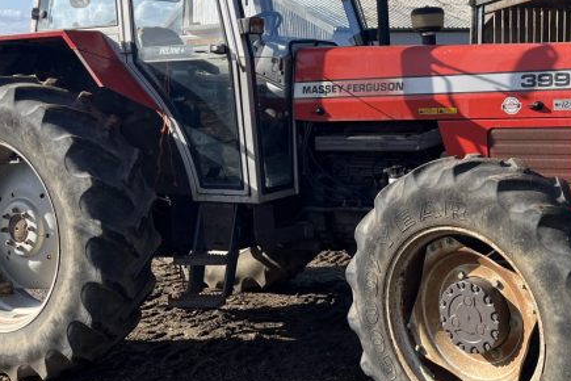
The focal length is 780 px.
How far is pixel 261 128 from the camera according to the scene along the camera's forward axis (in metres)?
4.16

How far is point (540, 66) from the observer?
3.56m

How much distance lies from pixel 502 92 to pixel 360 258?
1.09 m

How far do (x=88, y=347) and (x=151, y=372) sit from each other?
0.41 m

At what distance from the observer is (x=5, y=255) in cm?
468

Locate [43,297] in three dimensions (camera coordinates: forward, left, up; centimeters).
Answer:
(463, 134, -59)

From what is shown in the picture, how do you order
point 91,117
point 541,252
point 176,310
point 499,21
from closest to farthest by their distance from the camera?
1. point 541,252
2. point 91,117
3. point 176,310
4. point 499,21

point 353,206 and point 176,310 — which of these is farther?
point 176,310

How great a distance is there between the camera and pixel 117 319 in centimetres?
398

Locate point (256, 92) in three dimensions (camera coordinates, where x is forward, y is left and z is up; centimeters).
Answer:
(411, 15, 51)

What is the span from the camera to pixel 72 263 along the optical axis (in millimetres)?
3959

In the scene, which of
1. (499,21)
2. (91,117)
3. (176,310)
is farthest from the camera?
(499,21)

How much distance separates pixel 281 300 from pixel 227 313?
0.42 metres

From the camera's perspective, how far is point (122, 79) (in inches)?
173

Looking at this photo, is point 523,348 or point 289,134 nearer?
point 523,348

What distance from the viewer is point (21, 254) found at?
15.0 ft

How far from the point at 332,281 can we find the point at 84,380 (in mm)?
2127

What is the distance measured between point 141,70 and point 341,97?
1.16 m

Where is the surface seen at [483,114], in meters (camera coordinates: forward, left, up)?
(3.73, -0.97, 0.37)

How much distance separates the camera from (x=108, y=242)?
12.8 feet

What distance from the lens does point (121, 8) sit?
4.44m

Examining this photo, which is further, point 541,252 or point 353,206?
point 353,206

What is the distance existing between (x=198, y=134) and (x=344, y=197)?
0.87m
